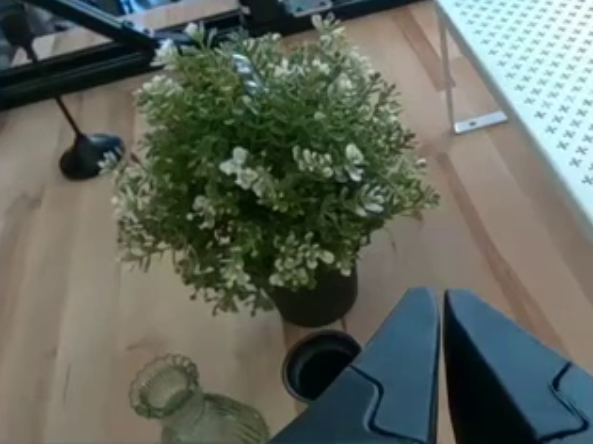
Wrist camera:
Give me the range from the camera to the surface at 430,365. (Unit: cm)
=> About 7.4 centimetres
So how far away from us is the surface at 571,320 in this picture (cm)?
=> About 41.0 centimetres
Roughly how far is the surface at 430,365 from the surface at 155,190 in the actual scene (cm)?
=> About 30.1 centimetres
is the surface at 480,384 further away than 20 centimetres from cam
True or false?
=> False
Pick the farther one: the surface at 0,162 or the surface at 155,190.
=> The surface at 0,162
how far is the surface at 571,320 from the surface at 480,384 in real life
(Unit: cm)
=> About 37.5 centimetres
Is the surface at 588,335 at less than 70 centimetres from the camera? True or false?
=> True
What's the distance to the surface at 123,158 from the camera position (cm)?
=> About 68.9 centimetres
